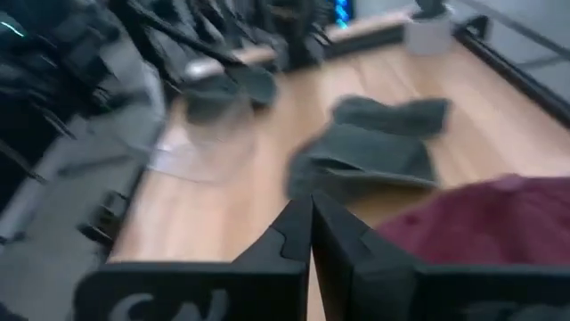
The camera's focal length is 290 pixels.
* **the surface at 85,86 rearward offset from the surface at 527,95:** 0.35 m
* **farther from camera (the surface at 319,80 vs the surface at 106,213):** the surface at 319,80
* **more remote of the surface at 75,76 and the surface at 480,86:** the surface at 75,76
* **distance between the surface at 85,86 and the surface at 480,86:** 0.97 m
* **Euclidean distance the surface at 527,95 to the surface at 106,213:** 0.73 m
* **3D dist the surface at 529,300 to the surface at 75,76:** 1.00 m
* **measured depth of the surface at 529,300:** 0.03 m
